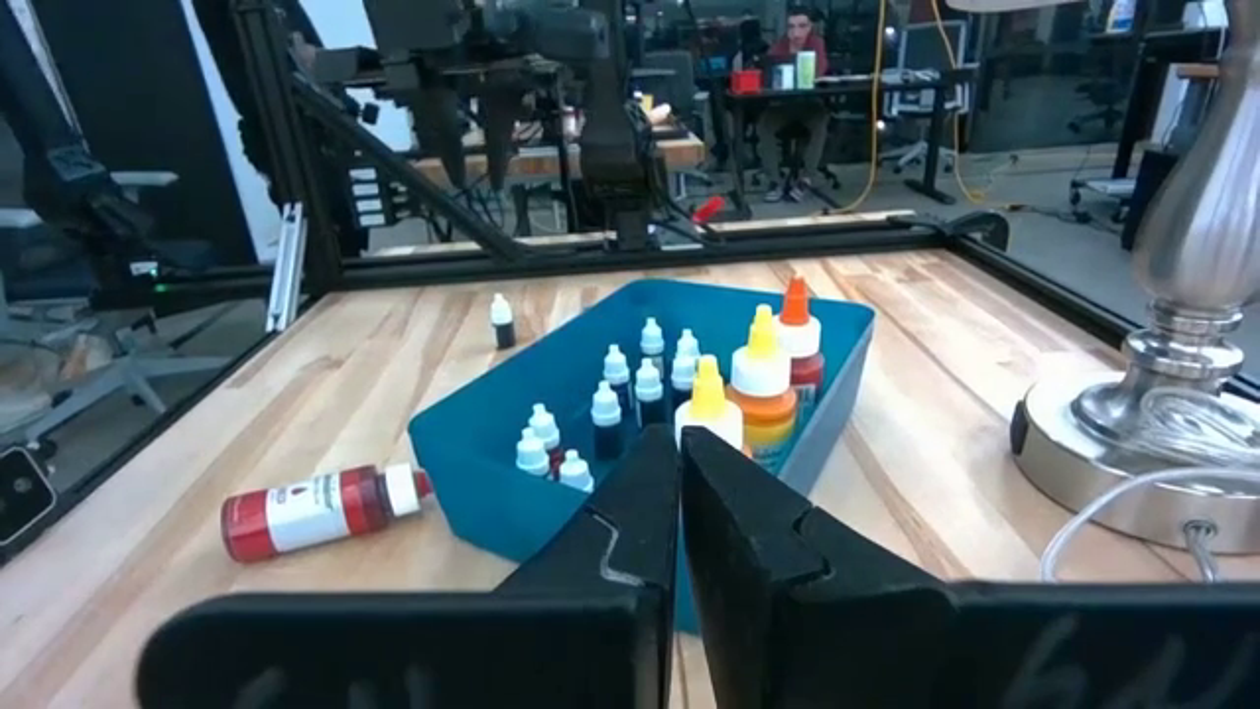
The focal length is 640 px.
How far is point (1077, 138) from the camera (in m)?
3.896
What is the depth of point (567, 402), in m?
0.433
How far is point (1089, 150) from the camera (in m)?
3.979
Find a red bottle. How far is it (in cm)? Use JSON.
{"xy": [278, 520], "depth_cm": 32.2}
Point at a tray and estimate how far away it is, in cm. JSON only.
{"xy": [508, 509], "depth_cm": 30.0}
